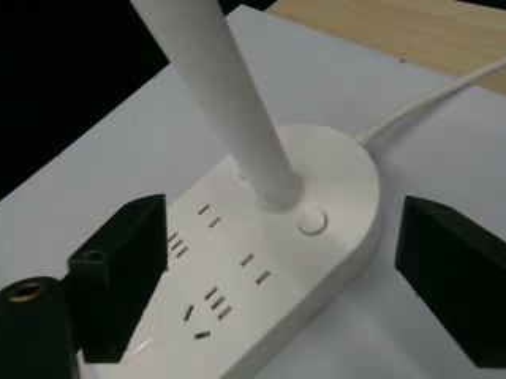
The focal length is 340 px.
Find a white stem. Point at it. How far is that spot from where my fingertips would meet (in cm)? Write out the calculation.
Where the fingertips would meet: at (274, 215), depth ~ 11.2 cm
White stem: at (230, 87), depth ~ 11.6 cm
Ahead = object depth - fingertip depth = 11.6 - 11.2 = 0.4 cm
Right of the fingertips ~ -1.5 cm
Down from the fingertips ~ -4.3 cm
Total distance = sqrt(ahead**2 + right**2 + down**2) = sqrt(0.4**2 + (-1.5)**2 + (-4.3)**2) = 4.6 cm
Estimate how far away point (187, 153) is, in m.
0.274
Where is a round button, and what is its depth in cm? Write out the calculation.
Pixel: (313, 220)
Edge pixels: (298, 221), (326, 221)
Span in pixels = 326 - 298 = 28 px
Actual span ~ 1.4 cm
Distance from the camera = focal length * actual span / span in pixels = 340 * 1.4 / 28 = 17.0 cm
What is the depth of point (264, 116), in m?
0.135
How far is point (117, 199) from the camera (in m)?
0.276
